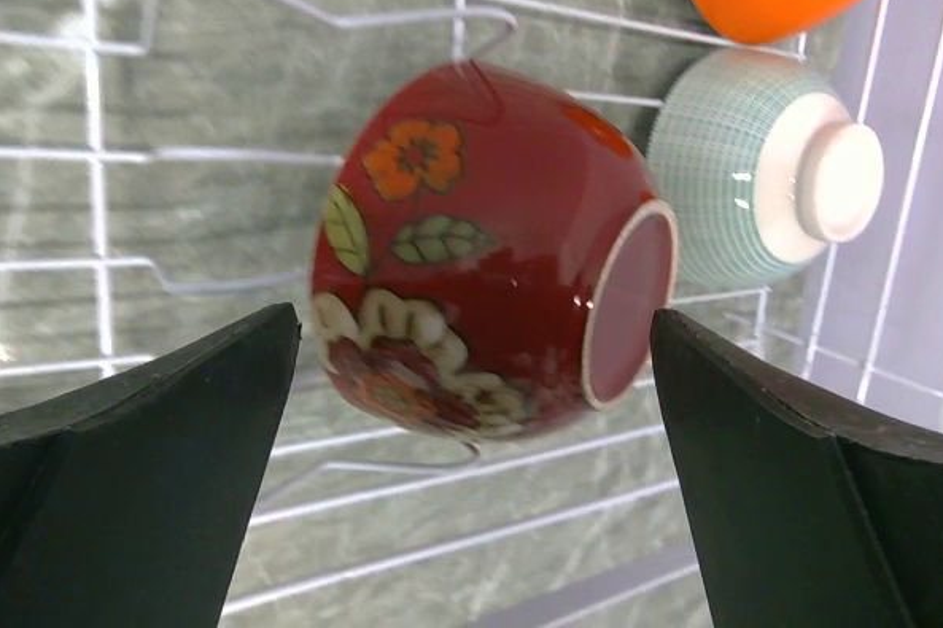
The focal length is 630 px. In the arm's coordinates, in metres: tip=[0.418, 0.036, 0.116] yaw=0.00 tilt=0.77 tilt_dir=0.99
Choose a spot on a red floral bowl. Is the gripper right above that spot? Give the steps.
Red floral bowl: pixel (496, 253)
Spot straight below the gripper: (470, 320)
Gap right in the image ≈ 0.005 m
Gap up in the image ≈ 0.017 m
Image right, in the arm's axes = (cos(yaw), sin(yaw)) = (cos(0.00), sin(0.00)) = (1.000, 0.000)
Image up, in the arm's axes = (-sin(yaw), cos(yaw)) = (0.000, 1.000)
Move = gap right × image right + gap up × image up = 0.005 × (1.000, 0.000) + 0.017 × (0.000, 1.000) = (0.005, 0.017) m
Goal = tip + move = (0.418, 0.036) + (0.005, 0.017) = (0.423, 0.053) m
Length of the move = √(0.005² + 0.017²) = 0.018 m
Lined up (within 0.02 m)? 0.018 < 0.02, so yes
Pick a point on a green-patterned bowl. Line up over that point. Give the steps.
Green-patterned bowl: pixel (768, 174)
Spot straight below the gripper: (470, 320)
Gap right in the image ≈ 0.151 m
Gap up in the image ≈ 0.020 m
Image right, in the arm's axes = (cos(yaw), sin(yaw)) = (cos(0.00), sin(0.00)) = (1.000, 0.000)
Image up, in the arm's axes = (-sin(yaw), cos(yaw)) = (0.000, 1.000)
Move = gap right × image right + gap up × image up = 0.151 × (1.000, 0.000) + 0.020 × (0.000, 1.000) = (0.151, 0.020) m
Goal = tip + move = (0.418, 0.036) + (0.151, 0.020) = (0.569, 0.056) m
Length of the move = √(0.151² + 0.020²) = 0.152 m
Lined up already (within 0.02 m)? 0.152 ≥ 0.02, so no
